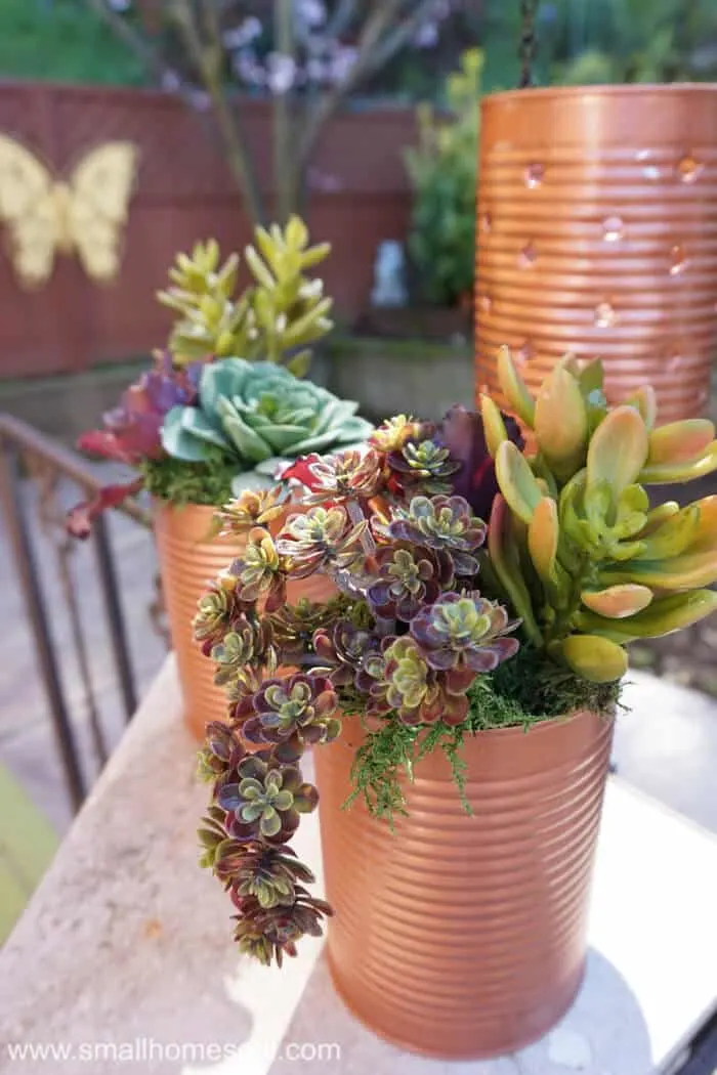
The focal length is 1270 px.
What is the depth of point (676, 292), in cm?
53.2
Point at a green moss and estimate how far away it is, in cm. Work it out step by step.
Pixel: (488, 711)
Opposite edges: (346, 801), (617, 683)
Size in the image = √((617 - 346)² + (801 - 683)²) = 296 px
Actual size ≈ 10.2 cm
Depth = focal length × actual size / size in the image = 1270 × 10.2 / 296 = 43.8 cm
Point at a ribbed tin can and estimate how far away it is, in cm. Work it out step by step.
Pixel: (465, 887)
Opposite edges: (397, 1041), (543, 723)
Size in the image = √((543 - 397)² + (1041 - 723)²) = 350 px
Actual size ≈ 12.8 cm
Depth = focal length × actual size / size in the image = 1270 × 12.8 / 350 = 46.4 cm
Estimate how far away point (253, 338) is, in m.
0.665
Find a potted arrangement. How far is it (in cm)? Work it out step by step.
Pixel: (223, 420)
Opposite edges: (190, 725), (276, 226)
Size in the image = √((276 - 190)² + (725 - 226)²) = 506 px
Actual size ≈ 24.1 cm
Depth = focal length × actual size / size in the image = 1270 × 24.1 / 506 = 60.5 cm
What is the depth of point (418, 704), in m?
0.391
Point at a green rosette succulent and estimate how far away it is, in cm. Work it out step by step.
Pixel: (260, 421)
Opposite edges: (164, 423), (368, 423)
Size in the image = 368 - 164 = 204 px
Actual size ≈ 9.4 cm
Depth = focal length × actual size / size in the image = 1270 × 9.4 / 204 = 58.5 cm
